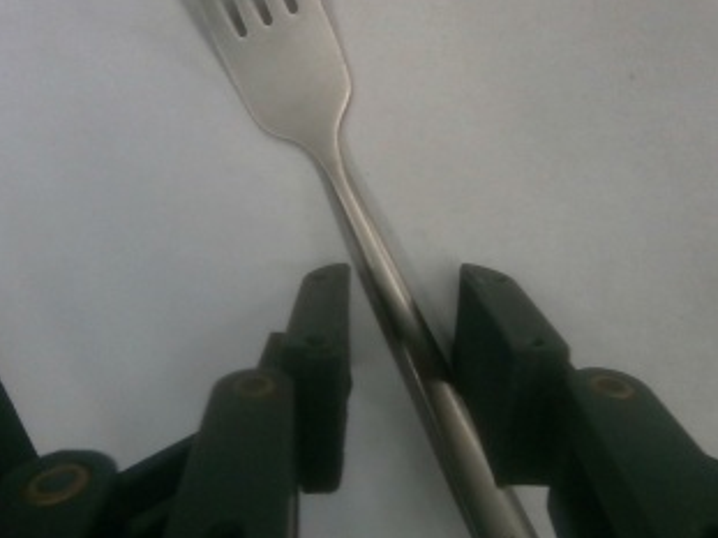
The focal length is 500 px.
Q1. How far is the point at <539, 232> from me, looking through this camera?
a. 110mm
b. 165mm
A1. a

Q2. In this picture, how far from the camera is the point at <495, 238>?
a. 110mm
b. 155mm
c. 218mm
d. 78mm
A2. a

Q3. the camera and the metal fork at <298, 63> less than 80mm apart?
a. No
b. Yes
A3. a

Q4. Of the two, the point at <322, 312> and the point at <446, 49>, which is closest to the camera?
a. the point at <322, 312>
b. the point at <446, 49>
A4. a

Q5. Let me know whether the point at <460, 188> is farther from the camera than 200mm.
a. No
b. Yes
A5. a

Q6. Length of the straight line joining the point at <539, 232> and the point at <155, 148>?
a. 86mm
b. 649mm
c. 168mm
d. 331mm
A6. a

